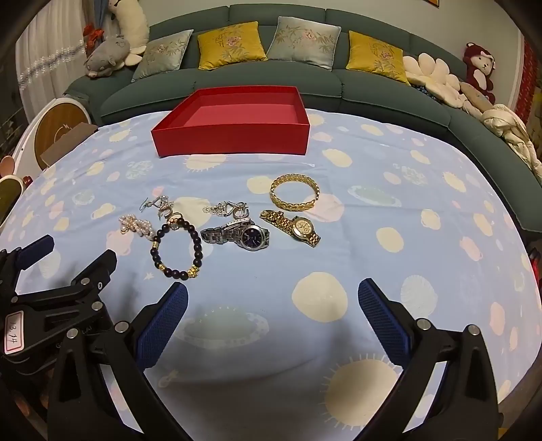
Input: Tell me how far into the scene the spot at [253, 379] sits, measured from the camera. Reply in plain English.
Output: Around 11.7 cm.
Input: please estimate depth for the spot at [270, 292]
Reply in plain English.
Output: Looks like 16.5 cm.
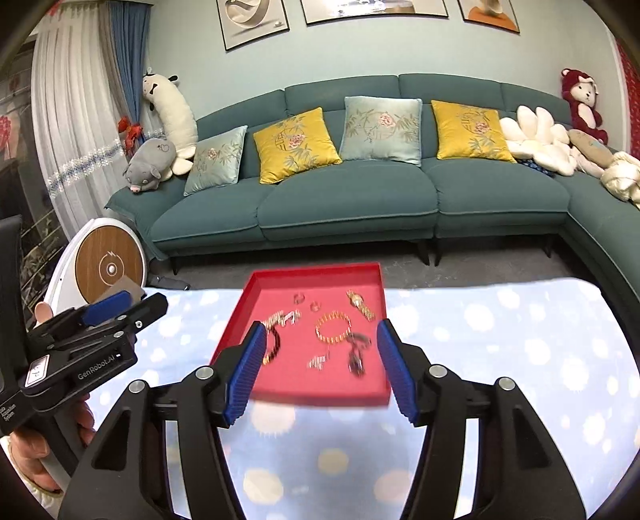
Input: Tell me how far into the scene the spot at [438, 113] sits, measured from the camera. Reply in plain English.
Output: Around 104.1 cm.
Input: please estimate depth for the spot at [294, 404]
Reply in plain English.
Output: Looks like 27.0 cm.
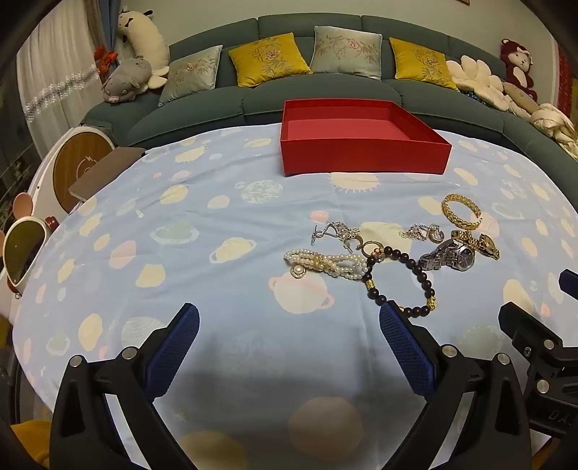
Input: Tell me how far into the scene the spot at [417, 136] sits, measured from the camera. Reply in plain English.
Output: Around 31.9 cm.
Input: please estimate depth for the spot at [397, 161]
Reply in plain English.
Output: Looks like 25.9 cm.
